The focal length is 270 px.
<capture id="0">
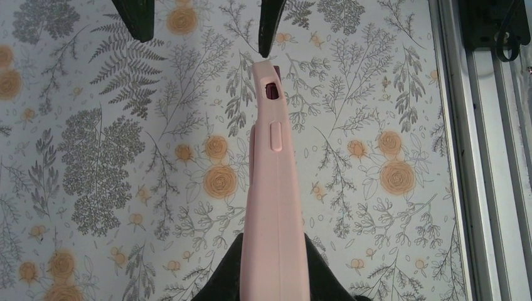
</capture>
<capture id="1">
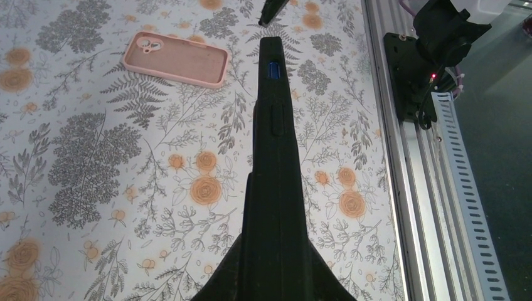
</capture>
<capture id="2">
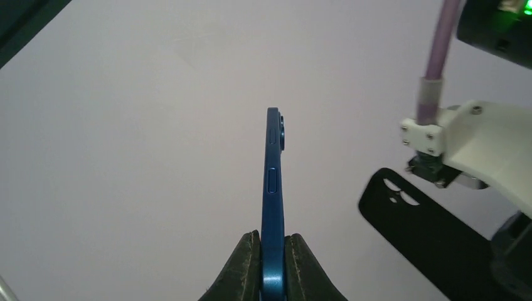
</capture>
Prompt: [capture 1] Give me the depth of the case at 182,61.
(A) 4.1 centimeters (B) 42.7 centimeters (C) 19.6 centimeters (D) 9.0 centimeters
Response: (B)

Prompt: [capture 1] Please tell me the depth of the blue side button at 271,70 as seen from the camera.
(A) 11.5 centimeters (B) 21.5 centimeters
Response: (A)

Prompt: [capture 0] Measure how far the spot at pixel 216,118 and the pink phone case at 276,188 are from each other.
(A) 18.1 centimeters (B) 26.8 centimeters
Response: (B)

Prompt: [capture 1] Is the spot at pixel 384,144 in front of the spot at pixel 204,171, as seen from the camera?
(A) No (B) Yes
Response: (A)

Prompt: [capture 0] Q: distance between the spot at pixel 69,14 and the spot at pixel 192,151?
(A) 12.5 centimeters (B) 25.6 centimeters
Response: (B)

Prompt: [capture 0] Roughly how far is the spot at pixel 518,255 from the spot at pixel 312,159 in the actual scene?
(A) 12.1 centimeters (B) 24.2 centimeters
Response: (B)

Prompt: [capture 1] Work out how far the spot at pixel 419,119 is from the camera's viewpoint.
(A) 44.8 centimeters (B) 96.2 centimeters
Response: (A)

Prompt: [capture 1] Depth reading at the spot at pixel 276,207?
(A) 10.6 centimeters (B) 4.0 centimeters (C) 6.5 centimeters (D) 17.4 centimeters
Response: (C)

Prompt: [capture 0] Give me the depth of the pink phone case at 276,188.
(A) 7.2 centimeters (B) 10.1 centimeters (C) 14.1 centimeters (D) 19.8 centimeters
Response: (A)

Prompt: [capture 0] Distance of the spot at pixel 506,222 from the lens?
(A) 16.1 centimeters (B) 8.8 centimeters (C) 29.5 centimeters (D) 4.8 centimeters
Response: (C)

